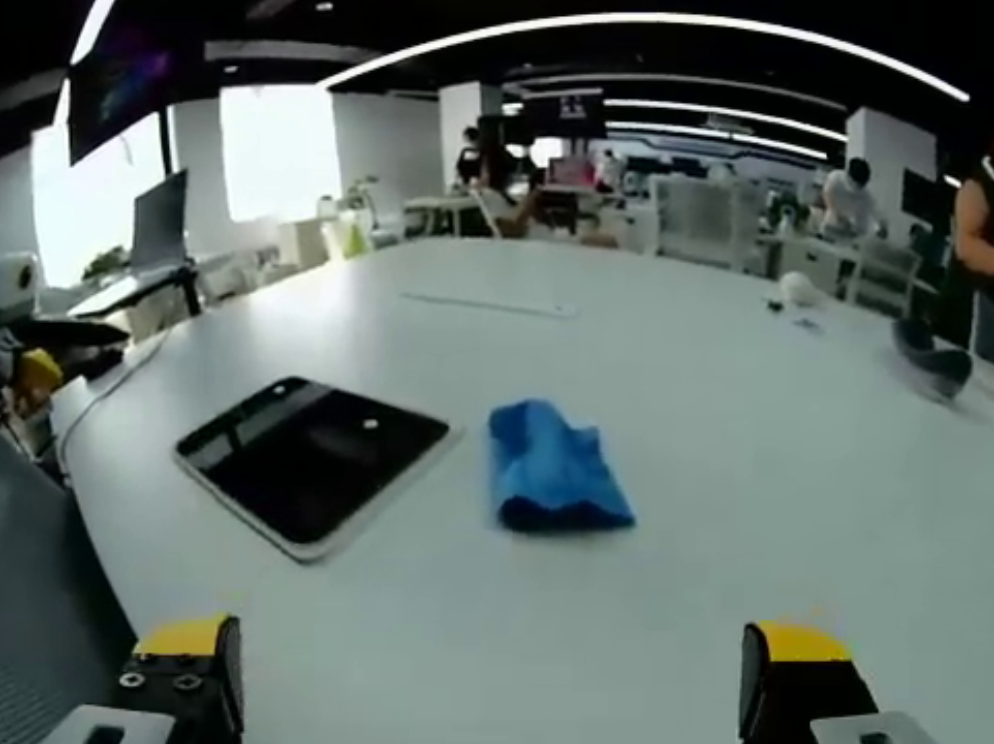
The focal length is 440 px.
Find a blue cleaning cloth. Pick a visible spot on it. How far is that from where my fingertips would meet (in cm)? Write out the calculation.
Where the fingertips would meet: pixel (508, 609), depth ≈ 12.8 cm
Blue cleaning cloth: pixel (554, 466), depth ≈ 26.2 cm
Forward = object depth − fingertip depth = 26.2 − 12.8 = 13.4 cm
Right of the fingertips ≈ 3.9 cm
Down from the fingertips ≈ -3.4 cm
Total distance = √(forward² + right² + down²) = √(13.4² + 3.9² + (-3.4)²) = 14.4 cm
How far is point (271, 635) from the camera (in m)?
0.194
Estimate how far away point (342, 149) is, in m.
5.003
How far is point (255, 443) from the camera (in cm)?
34.3
